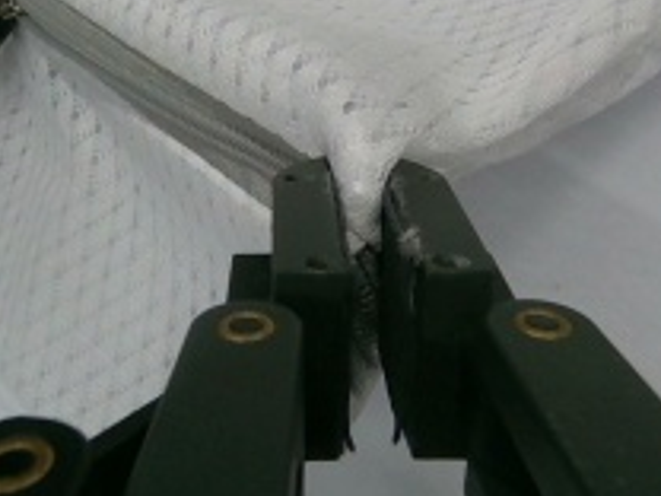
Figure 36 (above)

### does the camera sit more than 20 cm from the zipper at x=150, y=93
no

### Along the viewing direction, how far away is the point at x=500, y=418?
roughly 6.9 cm

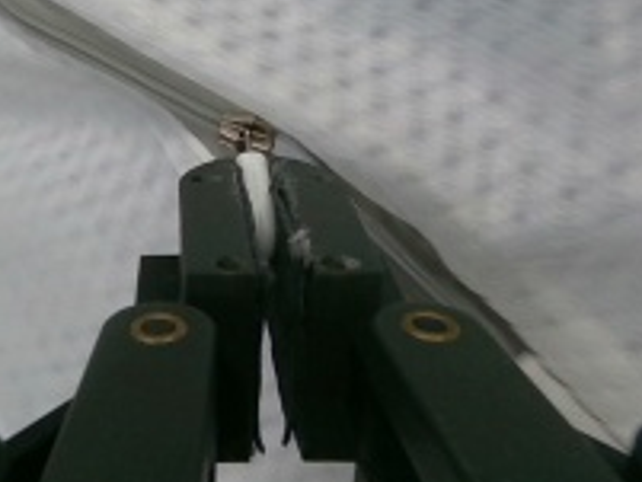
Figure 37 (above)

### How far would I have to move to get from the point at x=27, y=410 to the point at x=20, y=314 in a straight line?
roughly 2.3 cm

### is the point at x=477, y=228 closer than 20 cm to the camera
yes

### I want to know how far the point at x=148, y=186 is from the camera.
roughly 16.0 cm

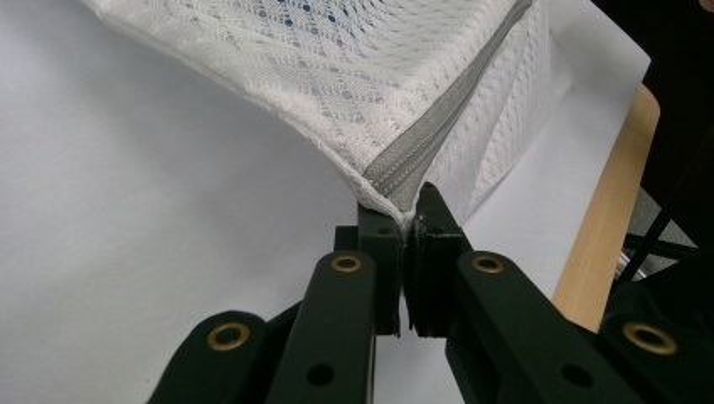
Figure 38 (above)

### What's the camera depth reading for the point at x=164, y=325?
roughly 11.9 cm

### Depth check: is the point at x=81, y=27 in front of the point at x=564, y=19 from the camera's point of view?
yes

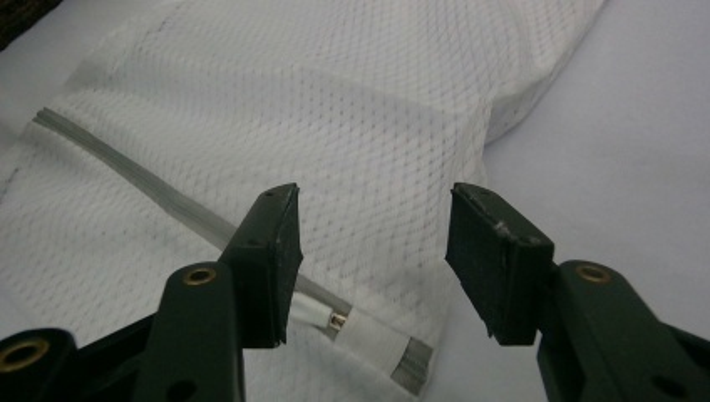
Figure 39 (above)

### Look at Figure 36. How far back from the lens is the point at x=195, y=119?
roughly 13.4 cm

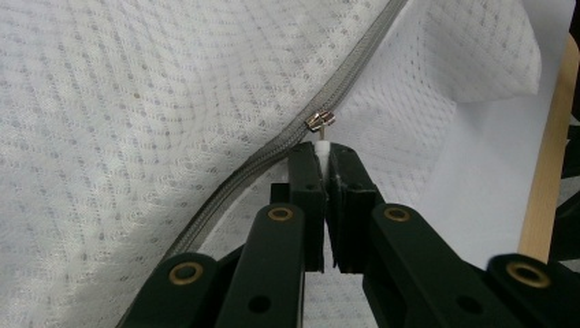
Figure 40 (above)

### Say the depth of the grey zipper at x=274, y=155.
roughly 10.0 cm

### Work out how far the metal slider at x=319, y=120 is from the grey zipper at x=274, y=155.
roughly 1.9 cm

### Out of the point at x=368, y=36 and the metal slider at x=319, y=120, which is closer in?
the metal slider at x=319, y=120

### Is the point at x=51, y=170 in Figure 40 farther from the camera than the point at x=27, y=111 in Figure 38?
no

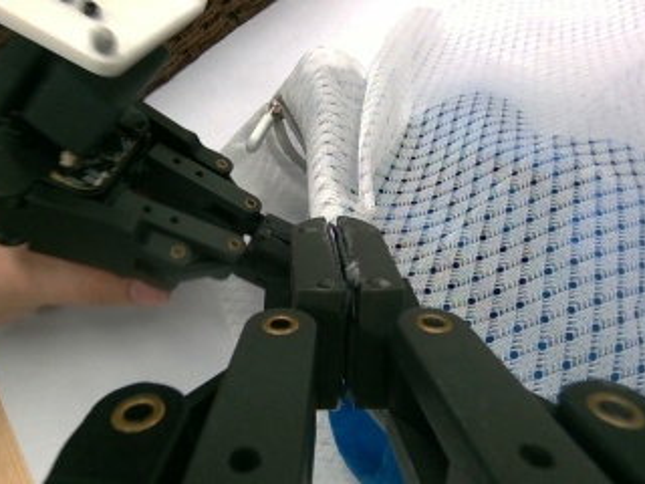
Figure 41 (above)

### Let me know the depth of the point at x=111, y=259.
roughly 14.5 cm

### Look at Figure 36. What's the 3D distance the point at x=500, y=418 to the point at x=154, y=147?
roughly 10.1 cm

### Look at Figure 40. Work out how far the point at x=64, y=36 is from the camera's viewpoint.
roughly 11.2 cm

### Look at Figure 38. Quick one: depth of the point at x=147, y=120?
roughly 14.4 cm

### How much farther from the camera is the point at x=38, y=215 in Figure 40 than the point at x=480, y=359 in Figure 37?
2.5 cm

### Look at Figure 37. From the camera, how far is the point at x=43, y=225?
roughly 16.6 cm

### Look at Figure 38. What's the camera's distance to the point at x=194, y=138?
roughly 14.8 cm

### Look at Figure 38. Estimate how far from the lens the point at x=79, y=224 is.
roughly 12.1 cm

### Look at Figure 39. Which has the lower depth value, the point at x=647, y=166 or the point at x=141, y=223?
the point at x=647, y=166

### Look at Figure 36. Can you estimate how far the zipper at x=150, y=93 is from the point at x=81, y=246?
roughly 4.2 cm

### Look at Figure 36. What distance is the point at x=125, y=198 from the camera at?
roughly 15.5 cm

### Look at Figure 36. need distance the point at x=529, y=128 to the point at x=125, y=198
roughly 8.9 cm

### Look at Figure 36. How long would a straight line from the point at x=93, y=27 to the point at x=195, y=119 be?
roughly 4.0 cm

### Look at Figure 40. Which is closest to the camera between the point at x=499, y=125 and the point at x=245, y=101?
the point at x=245, y=101

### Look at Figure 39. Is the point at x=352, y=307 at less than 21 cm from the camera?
yes

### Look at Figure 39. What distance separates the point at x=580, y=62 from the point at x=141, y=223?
roughly 25.0 cm

